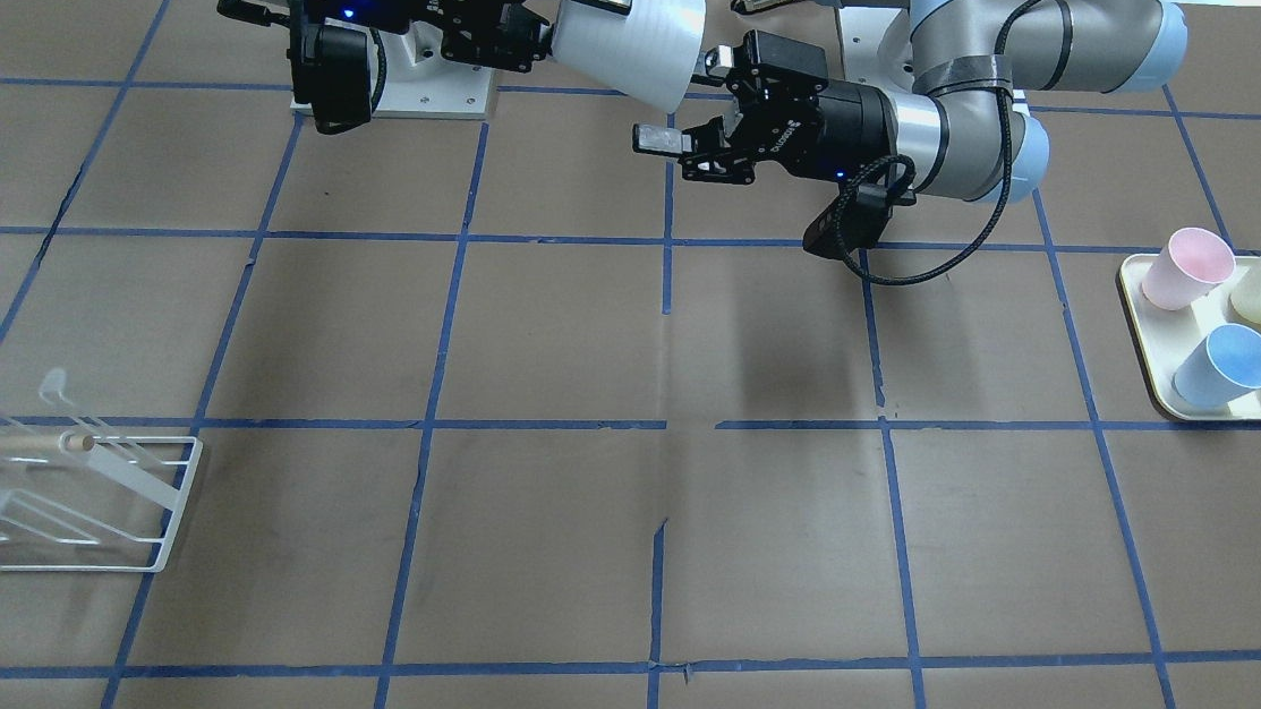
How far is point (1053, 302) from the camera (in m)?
0.949
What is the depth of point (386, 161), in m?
1.007
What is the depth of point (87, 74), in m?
1.059
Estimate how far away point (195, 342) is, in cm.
86.9
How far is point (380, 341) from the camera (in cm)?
88.3
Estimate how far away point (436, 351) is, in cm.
88.3
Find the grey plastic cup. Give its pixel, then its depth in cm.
(650, 56), 49.2 cm
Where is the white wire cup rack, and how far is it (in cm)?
(162, 468), 79.7 cm
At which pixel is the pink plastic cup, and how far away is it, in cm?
(1193, 262), 93.8 cm
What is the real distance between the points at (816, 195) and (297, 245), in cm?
63.5
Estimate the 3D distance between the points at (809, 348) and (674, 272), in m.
0.186
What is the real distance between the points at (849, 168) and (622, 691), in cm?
50.8
